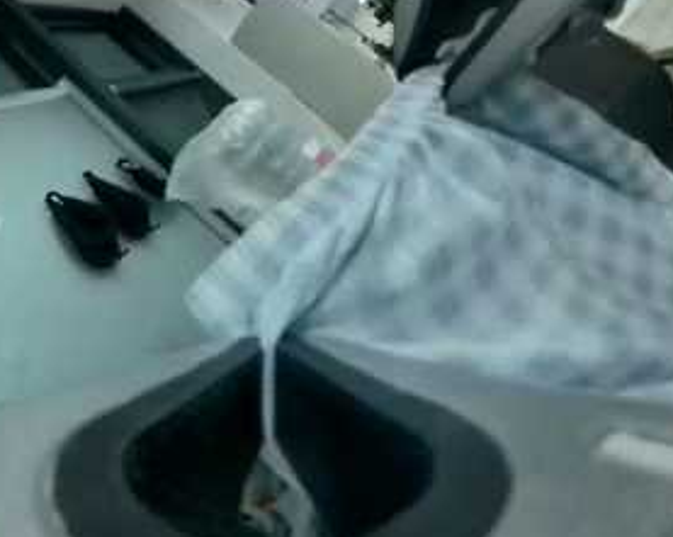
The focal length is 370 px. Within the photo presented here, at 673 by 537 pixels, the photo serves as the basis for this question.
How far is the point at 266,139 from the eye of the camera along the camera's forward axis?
0.660m

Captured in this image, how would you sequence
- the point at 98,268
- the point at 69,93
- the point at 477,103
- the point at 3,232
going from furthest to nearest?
the point at 69,93, the point at 98,268, the point at 3,232, the point at 477,103

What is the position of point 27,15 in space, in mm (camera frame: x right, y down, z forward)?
(-1247, -961, 903)

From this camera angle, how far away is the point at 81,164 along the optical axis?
3.126ft

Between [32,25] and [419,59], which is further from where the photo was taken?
[32,25]

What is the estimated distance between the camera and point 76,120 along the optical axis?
3.356 feet

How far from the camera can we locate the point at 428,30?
180 mm

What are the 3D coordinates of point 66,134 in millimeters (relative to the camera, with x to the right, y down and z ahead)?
(-896, -402, 953)

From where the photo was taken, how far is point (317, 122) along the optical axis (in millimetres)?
1938

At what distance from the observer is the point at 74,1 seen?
1232 millimetres

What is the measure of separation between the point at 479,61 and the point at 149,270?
3.323ft

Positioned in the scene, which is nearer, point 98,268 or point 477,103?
point 477,103

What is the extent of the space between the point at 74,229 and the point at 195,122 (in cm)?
94.5

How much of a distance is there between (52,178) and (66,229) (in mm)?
209

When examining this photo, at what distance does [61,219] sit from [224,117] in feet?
1.816

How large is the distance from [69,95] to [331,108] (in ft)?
4.515

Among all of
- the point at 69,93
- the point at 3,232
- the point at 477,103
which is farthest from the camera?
the point at 69,93

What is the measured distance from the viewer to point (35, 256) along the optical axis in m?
0.710

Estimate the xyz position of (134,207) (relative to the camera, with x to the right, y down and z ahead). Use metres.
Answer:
(-0.598, -0.158, 0.982)

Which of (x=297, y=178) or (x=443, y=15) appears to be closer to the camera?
(x=443, y=15)

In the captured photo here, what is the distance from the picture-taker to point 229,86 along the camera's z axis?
187.4cm

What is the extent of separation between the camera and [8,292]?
24.59 inches
